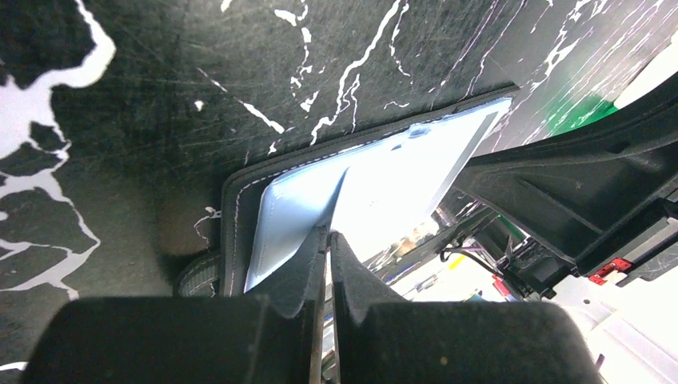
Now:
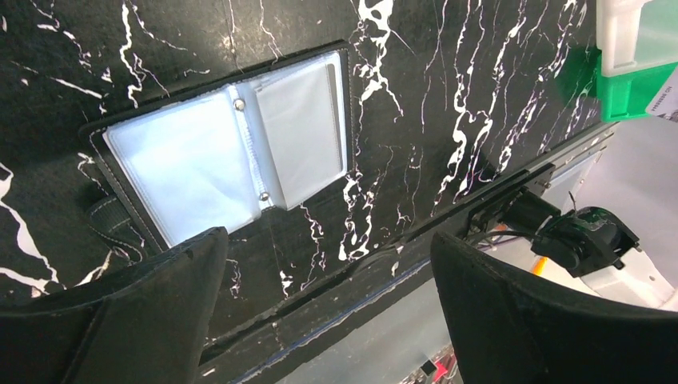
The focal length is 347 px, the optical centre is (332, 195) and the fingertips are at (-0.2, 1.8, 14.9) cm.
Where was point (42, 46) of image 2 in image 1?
[258, 49]
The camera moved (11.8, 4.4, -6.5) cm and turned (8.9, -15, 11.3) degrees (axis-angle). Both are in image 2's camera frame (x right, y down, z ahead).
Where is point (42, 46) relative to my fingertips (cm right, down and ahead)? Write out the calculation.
In image 1: (258, 49)
Lens distortion: small
With the camera's turn undone = (258, 49) rotated by (-8.9, 15, -11.3) degrees = (331, 119)
Parallax in x = 331 - 42 = 289 px
Pixels from centre = 331 - 332 = -1 px
Depth = (focal length * move right - pixels from centre * move ahead) / parallax = (347 * 11.8 - (-1) * (-6.5)) / 289 = (4094.6 - 6.5) / 289 = 4088.1 / 289 = 14.1 cm
Right of the camera ~ -12.0 cm
Down from the camera ~ -6.1 cm
From the fingertips = (right, down, depth) - fingertips = (-12.0, -6.1, 14.1) - (-0.2, 1.8, 14.9) = (-11.8, -7.9, -0.8) cm
Between the fingers? no
